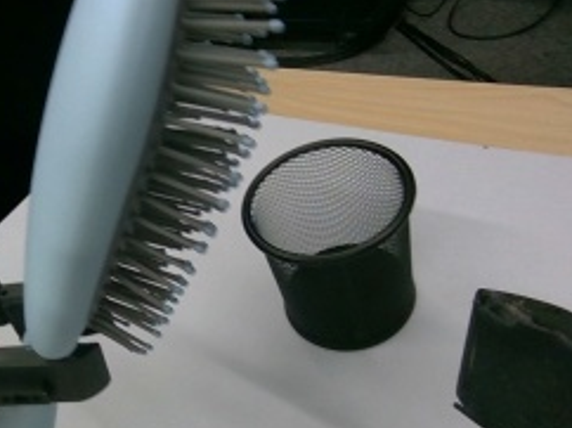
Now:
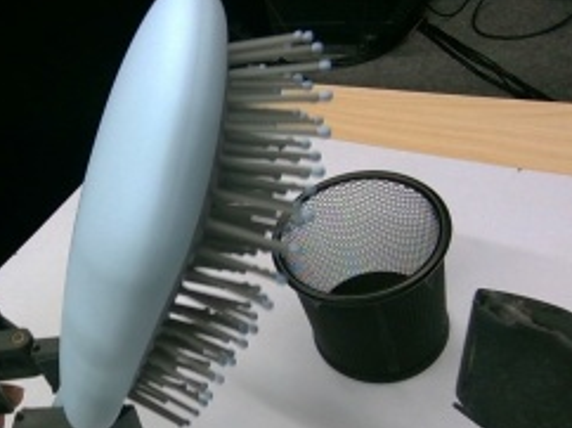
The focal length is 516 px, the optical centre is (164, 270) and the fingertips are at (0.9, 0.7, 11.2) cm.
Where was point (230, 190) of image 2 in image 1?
[181, 116]
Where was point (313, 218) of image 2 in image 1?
[283, 183]
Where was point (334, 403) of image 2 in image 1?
[301, 370]
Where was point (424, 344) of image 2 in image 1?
[390, 310]
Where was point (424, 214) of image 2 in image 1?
[390, 180]
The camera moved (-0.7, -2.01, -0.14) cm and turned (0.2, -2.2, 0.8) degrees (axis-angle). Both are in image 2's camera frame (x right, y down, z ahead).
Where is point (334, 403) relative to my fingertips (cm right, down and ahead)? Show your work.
Same point in image 1: (301, 370)
Lens distortion: small
With the camera's turn undone = (301, 370) rotated by (-0.2, 2.2, -0.8) degrees = (324, 371)
Parallax in y = 371 - 403 = -32 px
Pixels from centre = 371 - 270 = 101 px
Depth = (focal length * move down - pixels from centre * move ahead) / parallax = (516 * (-2.01) - 101 * (-0.14)) / (-32) = (-1037.16 - (-14.14)) / (-32) = -1023.02 / (-32) = 32.0 cm
Right of the camera = (x - centre x) * depth / focal length = (334 - 164) * 32.0 / 516 = 10.5 cm
Down from the camera = (y - centre y) * depth / focal length = (403 - 270) * 32.0 / 516 = 8.2 cm
Offset = (right, down, depth) - fingertips = (10.5, 8.2, 32.0) - (0.9, 0.7, 11.2) = (9.6, 7.5, 20.8) cm
If I closed now, would that point be between the fingertips? no
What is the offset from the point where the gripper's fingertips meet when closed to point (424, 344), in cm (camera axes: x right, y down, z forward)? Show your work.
Same point in image 1: (390, 310)
Lens distortion: small
With the camera's turn undone = (390, 310) rotated by (-0.2, 2.2, -0.8) degrees = (415, 309)
Parallax in y = 309 - 344 = -35 px
Pixels from centre = 309 - 270 = 39 px
Depth = (focal length * move down - pixels from centre * move ahead) / parallax = (516 * (-2.01) - 39 * (-0.14)) / (-35) = (-1037.16 - (-5.46)) / (-35) = -1031.7 / (-35) = 29.5 cm
Right of the camera = (x - centre x) * depth / focal length = (424 - 164) * 29.5 / 516 = 14.9 cm
Down from the camera = (y - centre y) * depth / focal length = (344 - 270) * 29.5 / 516 = 4.2 cm
Offset = (right, down, depth) - fingertips = (14.9, 4.2, 29.5) - (0.9, 0.7, 11.2) = (14.0, 3.5, 18.3) cm
If I closed now, would that point be between the fingertips? no
